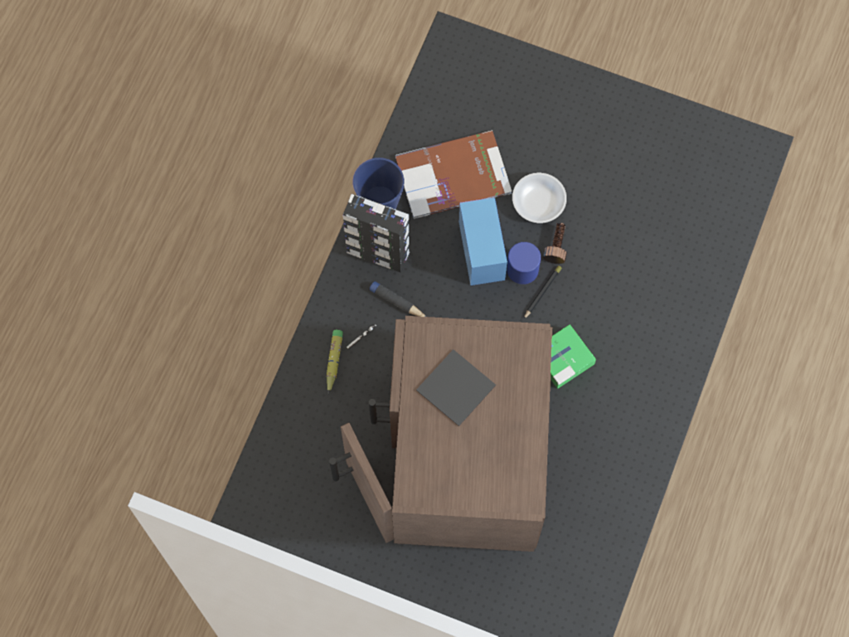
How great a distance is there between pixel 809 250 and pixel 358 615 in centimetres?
177.6

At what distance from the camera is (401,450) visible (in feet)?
8.809

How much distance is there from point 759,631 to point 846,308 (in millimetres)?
730

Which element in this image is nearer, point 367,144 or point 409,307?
point 409,307

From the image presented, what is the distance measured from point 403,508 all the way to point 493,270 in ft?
1.626

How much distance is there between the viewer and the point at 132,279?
385.0cm

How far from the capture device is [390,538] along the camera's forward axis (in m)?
2.847

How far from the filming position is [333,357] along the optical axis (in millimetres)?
2948

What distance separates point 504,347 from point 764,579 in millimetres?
1172

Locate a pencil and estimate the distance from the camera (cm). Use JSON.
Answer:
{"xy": [543, 291], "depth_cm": 299.6}

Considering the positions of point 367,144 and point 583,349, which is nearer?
point 583,349

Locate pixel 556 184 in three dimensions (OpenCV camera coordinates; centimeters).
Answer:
(22.6, -22.9, 304.6)

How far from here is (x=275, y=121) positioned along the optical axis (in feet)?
13.034

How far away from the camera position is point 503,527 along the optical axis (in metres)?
2.702

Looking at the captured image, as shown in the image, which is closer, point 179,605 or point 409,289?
point 409,289

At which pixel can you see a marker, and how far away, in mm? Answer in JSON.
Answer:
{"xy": [395, 299], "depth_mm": 2981}

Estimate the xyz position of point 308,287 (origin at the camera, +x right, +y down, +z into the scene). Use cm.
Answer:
(-25.0, -6.7, 384.4)

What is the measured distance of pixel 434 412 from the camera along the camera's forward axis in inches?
106.48

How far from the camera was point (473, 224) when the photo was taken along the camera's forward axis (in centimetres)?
295.3
